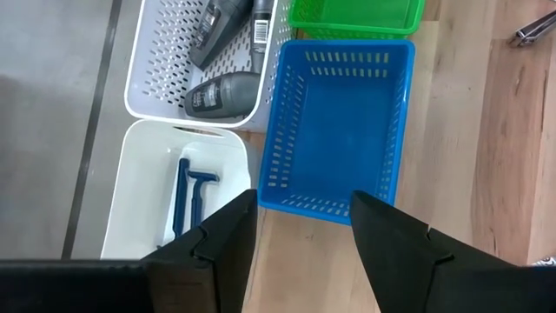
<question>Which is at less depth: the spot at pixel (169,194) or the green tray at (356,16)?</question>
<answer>the green tray at (356,16)</answer>
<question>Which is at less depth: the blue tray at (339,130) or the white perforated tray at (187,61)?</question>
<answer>the blue tray</answer>
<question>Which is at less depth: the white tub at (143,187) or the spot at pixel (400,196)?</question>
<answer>the spot at pixel (400,196)</answer>
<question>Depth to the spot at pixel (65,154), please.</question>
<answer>about 172.1cm</answer>
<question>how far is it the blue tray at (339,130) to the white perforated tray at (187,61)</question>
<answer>about 20.3cm</answer>
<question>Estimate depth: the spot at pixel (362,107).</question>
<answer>about 27.9cm</answer>
